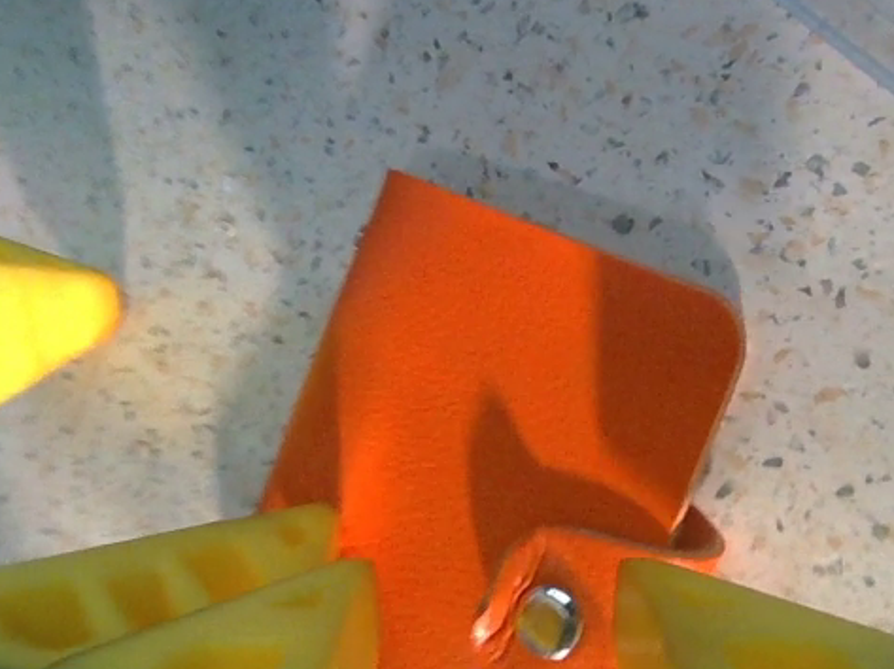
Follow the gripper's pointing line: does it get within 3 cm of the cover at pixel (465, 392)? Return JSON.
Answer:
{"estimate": true}
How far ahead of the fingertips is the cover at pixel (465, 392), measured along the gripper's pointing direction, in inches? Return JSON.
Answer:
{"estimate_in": 1.2}
